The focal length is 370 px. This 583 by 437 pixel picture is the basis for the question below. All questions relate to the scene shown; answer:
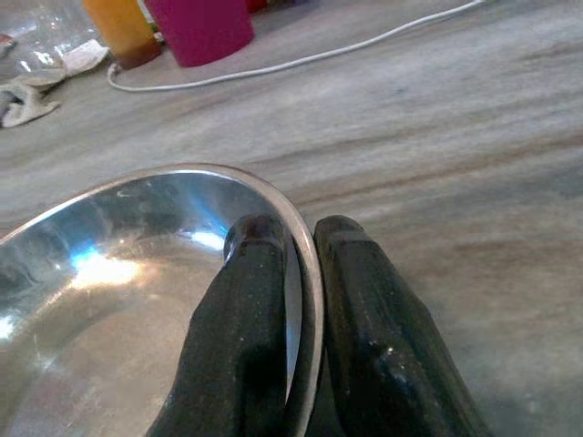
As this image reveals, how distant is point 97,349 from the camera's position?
13.4 centimetres

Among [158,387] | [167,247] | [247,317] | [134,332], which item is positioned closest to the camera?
[247,317]

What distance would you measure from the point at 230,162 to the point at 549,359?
0.487 ft

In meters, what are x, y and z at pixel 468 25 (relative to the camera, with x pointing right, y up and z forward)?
(0.113, 0.122, 0.238)

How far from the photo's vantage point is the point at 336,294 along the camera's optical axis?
0.235ft

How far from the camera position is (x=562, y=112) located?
0.477 ft

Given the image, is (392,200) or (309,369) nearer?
(309,369)

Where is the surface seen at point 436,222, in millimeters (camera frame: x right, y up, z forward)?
(47, -3, 121)

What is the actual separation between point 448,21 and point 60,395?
0.978 feet

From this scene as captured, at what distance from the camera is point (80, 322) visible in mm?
146

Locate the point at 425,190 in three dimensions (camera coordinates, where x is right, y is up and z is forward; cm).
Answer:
(4.8, 0.8, 13.4)

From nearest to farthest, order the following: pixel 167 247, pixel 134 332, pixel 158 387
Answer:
pixel 158 387 < pixel 134 332 < pixel 167 247

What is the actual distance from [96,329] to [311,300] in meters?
0.10

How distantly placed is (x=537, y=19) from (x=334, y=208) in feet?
0.61

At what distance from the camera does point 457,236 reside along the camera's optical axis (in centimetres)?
11.5

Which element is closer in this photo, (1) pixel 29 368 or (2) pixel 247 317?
(2) pixel 247 317

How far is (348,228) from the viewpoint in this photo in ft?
0.32

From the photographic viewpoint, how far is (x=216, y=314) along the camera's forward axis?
62 mm

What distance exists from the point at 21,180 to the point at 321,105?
221 millimetres

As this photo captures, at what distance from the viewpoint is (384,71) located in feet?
0.73

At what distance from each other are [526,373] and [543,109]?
4.55 inches

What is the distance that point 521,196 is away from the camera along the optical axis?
120 mm

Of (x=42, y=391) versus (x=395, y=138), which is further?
(x=395, y=138)
